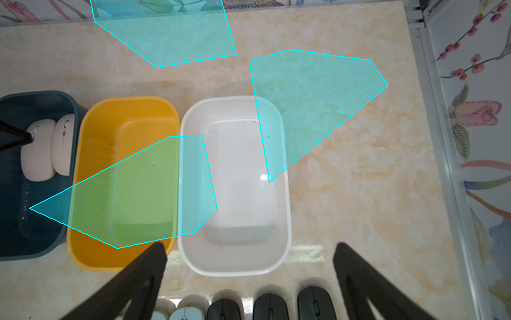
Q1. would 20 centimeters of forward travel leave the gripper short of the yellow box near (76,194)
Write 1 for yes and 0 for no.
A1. 0

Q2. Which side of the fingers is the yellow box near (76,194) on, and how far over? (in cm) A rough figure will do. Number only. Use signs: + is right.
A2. -26

